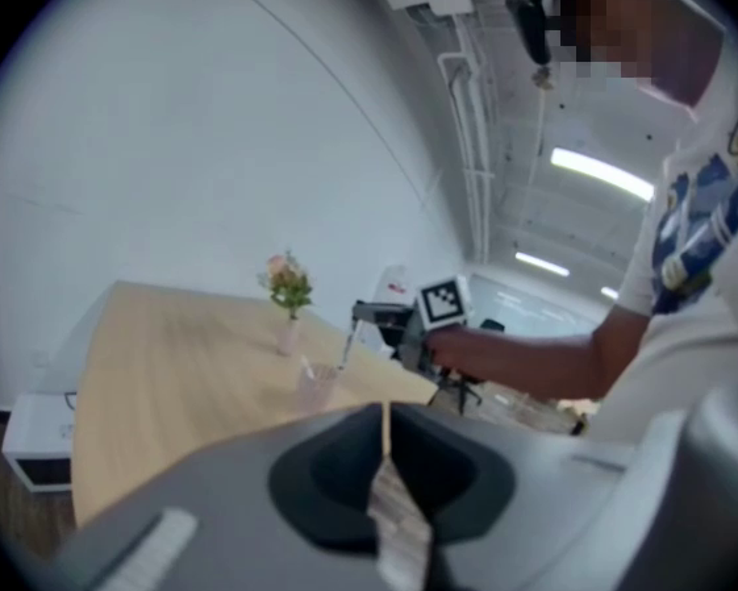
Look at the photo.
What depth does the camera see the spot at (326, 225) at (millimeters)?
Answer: Depth: 1276 millimeters.
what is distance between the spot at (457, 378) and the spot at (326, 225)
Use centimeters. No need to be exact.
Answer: Roughly 286 centimeters.
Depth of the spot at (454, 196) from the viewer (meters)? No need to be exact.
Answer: I'd estimate 2.88 meters.
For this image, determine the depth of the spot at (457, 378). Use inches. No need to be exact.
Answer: Estimated at 110 inches.
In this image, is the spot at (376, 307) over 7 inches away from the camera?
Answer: yes
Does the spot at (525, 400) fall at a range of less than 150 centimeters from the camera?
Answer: no
